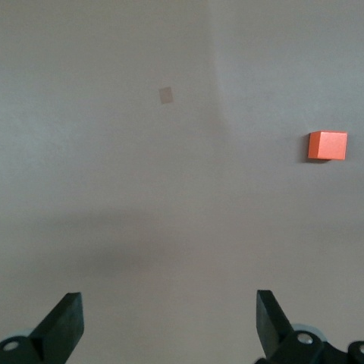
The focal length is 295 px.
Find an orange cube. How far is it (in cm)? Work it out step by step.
Position in the image: (327, 145)
Endpoints: (326, 159), (327, 130)
Apparent span = √((327 - 326)² + (159 - 130)²) = 29 px
True span ≈ 5.0 cm
Distance = focal length · true span / apparent span = 295 · 5.0 / 29 = 50.9 cm
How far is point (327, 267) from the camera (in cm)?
58.8
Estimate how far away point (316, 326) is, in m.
0.603
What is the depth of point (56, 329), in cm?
12.0
